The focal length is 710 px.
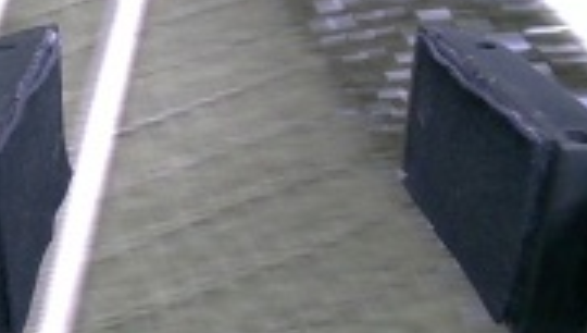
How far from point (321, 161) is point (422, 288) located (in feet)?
0.199

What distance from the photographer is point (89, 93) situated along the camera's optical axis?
288 millimetres

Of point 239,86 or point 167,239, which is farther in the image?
point 239,86

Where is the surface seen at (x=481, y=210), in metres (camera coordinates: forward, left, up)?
(0.093, -0.023, -0.005)

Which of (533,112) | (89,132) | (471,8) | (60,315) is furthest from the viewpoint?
(89,132)

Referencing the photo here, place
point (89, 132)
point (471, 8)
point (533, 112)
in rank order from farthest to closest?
point (89, 132) → point (471, 8) → point (533, 112)

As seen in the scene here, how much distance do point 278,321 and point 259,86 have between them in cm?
9.8

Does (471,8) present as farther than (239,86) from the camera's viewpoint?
No

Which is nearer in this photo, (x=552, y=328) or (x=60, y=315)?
(x=552, y=328)

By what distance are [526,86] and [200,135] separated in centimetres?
20.7

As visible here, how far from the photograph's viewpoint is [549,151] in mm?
80

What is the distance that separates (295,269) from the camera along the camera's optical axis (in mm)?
270

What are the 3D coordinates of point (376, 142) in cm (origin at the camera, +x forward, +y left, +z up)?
(29.6, -3.3, 1.1)

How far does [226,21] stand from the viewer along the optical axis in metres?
0.315

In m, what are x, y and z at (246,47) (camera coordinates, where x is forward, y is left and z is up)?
(0.310, 0.021, 0.053)

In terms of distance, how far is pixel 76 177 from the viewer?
0.887ft

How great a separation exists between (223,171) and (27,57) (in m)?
0.190

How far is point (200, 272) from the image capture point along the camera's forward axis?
26.3 cm

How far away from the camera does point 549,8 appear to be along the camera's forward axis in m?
0.198

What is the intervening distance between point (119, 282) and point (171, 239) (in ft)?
0.081

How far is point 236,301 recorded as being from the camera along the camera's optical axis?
26.0 cm

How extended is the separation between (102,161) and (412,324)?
130 millimetres

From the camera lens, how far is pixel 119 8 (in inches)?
12.18
